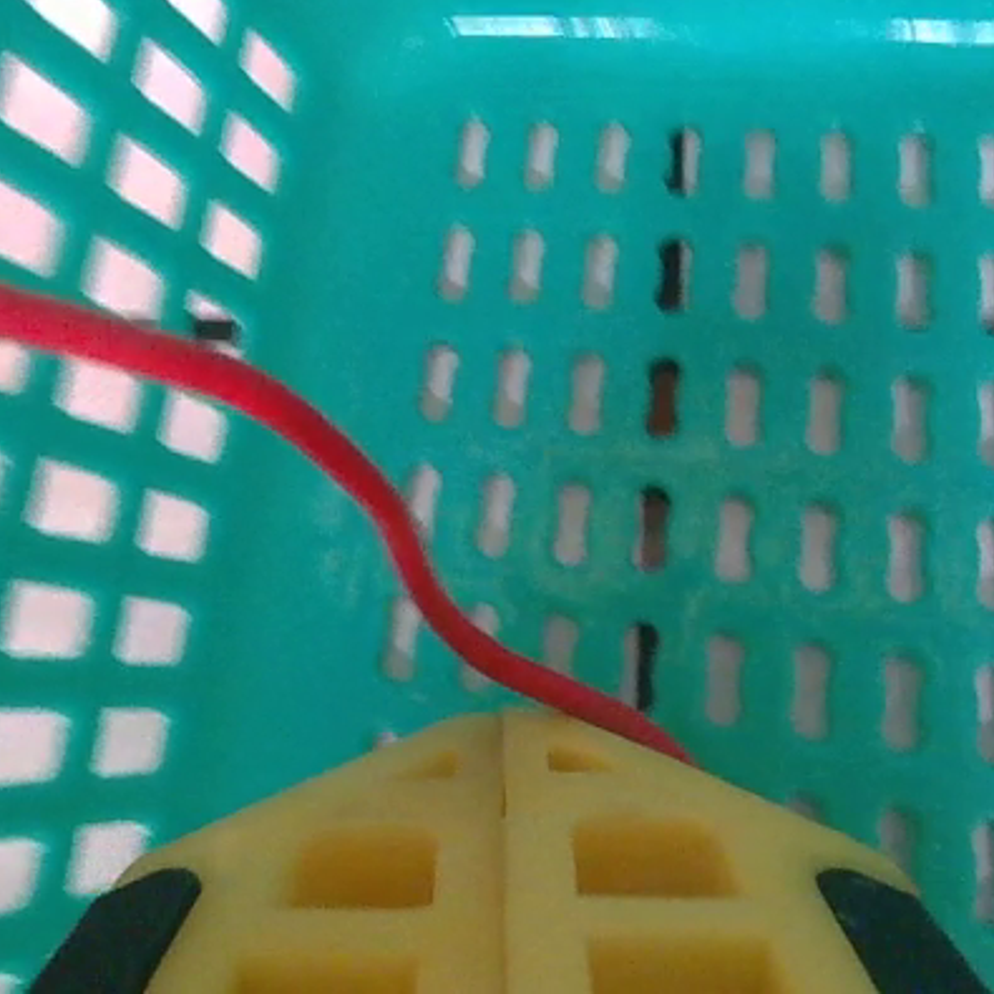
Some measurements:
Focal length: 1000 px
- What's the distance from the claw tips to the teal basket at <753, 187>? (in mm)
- 72 mm
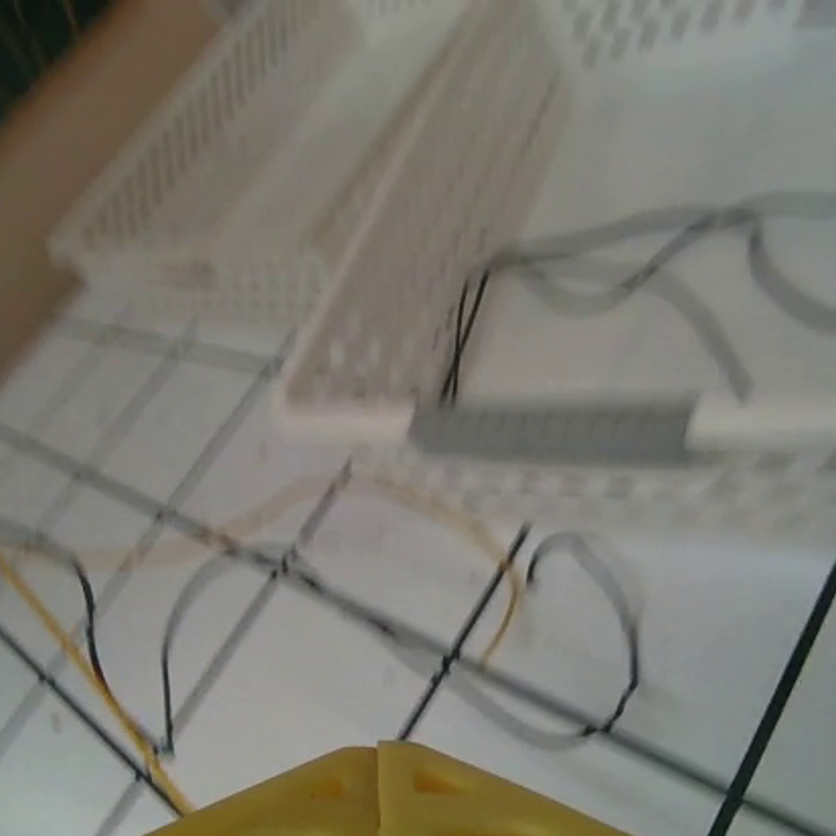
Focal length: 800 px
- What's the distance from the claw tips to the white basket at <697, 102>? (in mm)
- 386 mm
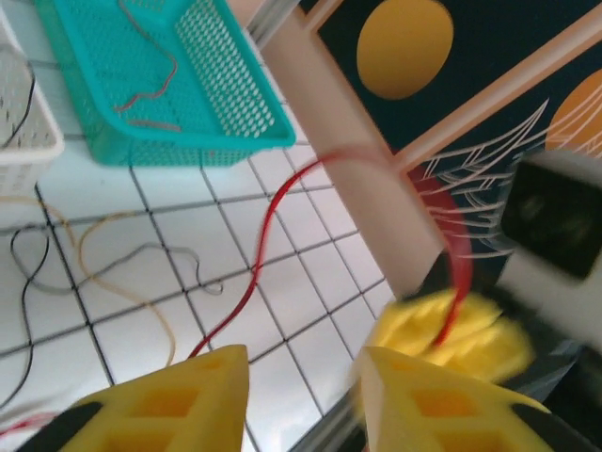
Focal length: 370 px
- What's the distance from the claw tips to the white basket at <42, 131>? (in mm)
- 321 mm
